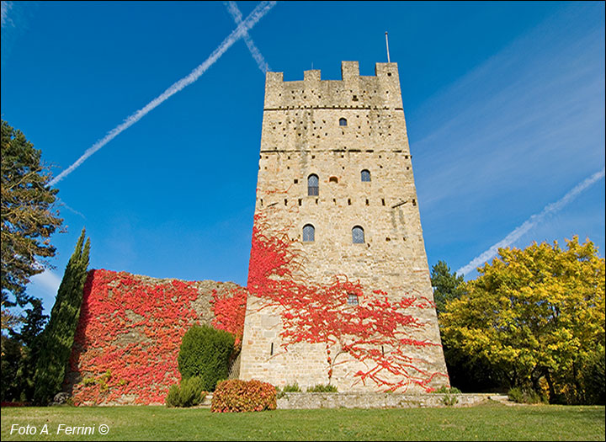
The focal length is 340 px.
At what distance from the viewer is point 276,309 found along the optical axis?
15172 mm

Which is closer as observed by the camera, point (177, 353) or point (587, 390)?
point (587, 390)

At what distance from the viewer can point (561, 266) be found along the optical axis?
1477 centimetres

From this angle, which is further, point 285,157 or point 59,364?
point 285,157

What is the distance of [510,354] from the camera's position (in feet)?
43.6

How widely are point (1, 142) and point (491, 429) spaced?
2036cm

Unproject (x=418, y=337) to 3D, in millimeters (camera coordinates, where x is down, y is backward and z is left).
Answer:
(4971, -14602, -4953)

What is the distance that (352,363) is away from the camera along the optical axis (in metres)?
14.1

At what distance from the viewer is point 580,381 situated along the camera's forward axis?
1406 centimetres

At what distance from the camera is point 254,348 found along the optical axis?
1440 centimetres

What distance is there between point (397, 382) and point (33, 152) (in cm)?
1934

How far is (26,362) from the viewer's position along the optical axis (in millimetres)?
13039

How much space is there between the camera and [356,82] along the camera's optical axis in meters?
21.0

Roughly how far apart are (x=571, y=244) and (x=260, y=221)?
14.2m

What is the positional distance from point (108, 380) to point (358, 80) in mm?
20546

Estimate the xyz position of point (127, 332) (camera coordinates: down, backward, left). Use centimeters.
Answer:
(510, -1554, 799)

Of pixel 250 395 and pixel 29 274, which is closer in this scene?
pixel 250 395

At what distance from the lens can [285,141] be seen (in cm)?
1920

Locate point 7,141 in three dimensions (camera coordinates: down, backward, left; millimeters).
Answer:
(-3638, -15523, 13423)

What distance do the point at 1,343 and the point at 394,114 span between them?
2066 centimetres

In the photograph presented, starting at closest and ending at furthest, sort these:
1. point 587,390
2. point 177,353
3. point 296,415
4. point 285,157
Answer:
1. point 296,415
2. point 587,390
3. point 177,353
4. point 285,157

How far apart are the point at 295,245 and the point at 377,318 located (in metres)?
5.03

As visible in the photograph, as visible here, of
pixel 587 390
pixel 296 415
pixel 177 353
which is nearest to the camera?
pixel 296 415
